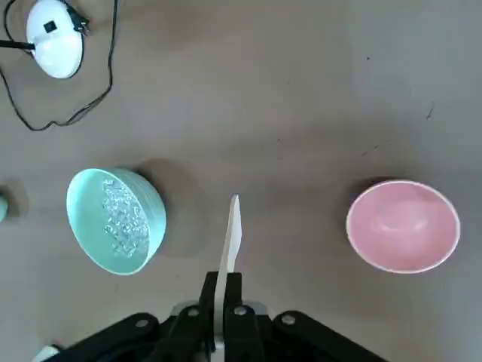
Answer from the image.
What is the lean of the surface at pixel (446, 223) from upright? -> about 28°
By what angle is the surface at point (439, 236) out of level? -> about 59°
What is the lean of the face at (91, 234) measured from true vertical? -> about 15°
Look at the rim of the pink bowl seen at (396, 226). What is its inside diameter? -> about 11 cm
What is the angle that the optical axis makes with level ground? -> about 60°
